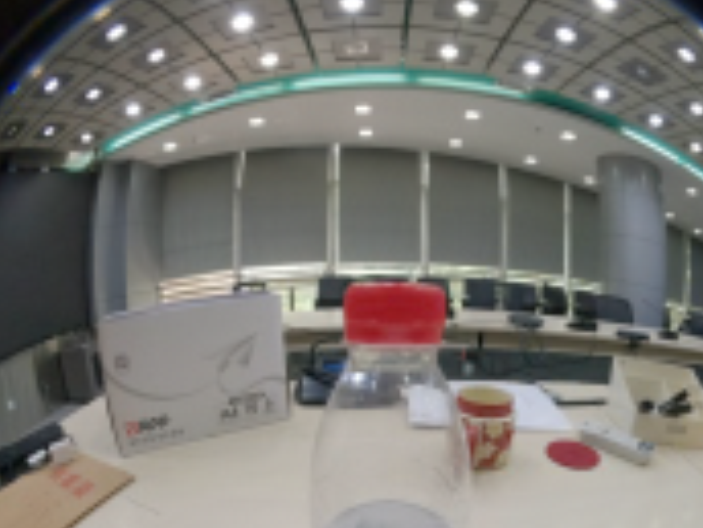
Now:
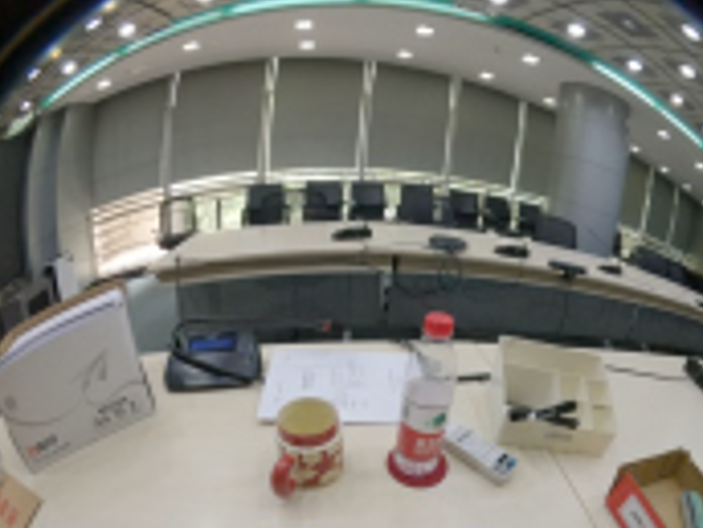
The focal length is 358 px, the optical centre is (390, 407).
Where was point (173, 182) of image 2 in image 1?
[244, 266]
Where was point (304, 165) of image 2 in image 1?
[371, 259]
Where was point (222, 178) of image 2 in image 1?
[293, 267]
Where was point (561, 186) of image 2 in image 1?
[611, 266]
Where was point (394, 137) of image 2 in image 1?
[453, 231]
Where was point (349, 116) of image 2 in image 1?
[410, 210]
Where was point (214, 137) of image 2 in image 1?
[283, 224]
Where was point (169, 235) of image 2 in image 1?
hidden
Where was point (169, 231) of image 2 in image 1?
hidden
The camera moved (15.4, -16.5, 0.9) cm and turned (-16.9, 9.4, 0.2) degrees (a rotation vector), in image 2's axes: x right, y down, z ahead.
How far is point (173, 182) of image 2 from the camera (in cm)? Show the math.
Match in image 1: (244, 266)
Lens distortion: too large to triangulate
Depth ≈ 334.9 cm
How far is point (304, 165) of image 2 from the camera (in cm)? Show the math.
Match in image 1: (371, 259)
Lens distortion: too large to triangulate
Depth ≈ 394.7 cm
